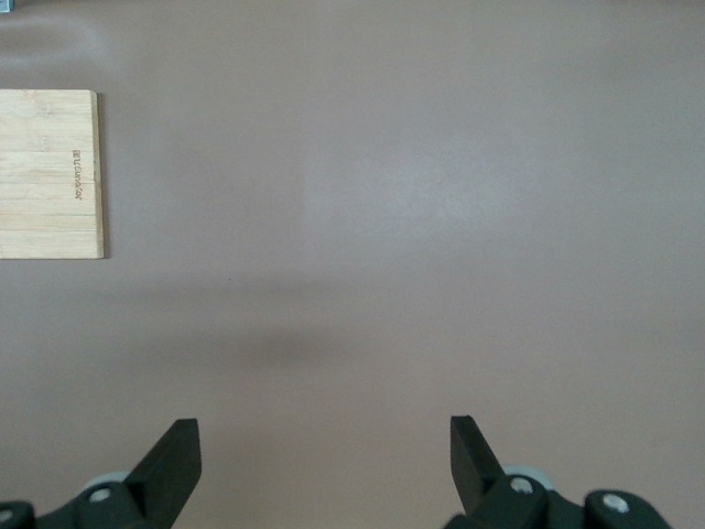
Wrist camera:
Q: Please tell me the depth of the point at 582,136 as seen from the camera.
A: 23.8 in
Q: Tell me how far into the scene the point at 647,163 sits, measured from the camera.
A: 23.9 in
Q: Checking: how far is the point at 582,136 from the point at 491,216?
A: 6.7 in
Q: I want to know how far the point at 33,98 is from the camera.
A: 23.4 in
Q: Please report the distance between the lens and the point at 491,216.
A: 24.2 in
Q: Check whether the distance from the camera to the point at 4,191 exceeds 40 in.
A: No
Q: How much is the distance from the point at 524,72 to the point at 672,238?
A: 12.7 in
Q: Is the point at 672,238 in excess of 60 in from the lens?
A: No
